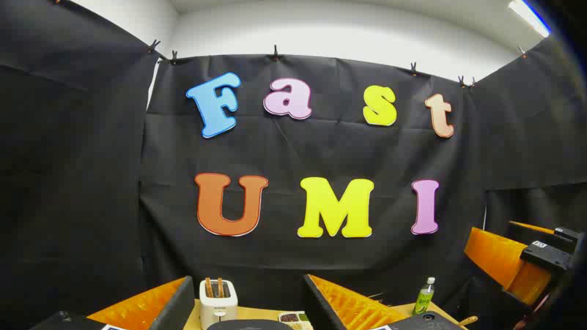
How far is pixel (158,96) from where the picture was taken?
95.8 centimetres from the camera.

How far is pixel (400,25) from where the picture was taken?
157.5 centimetres from the camera.

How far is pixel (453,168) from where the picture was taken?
95.5 centimetres from the camera.

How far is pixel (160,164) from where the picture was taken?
90.3 centimetres from the camera.

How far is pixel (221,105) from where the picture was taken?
101.9 centimetres from the camera.

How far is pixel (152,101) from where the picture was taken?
94.4 centimetres from the camera.

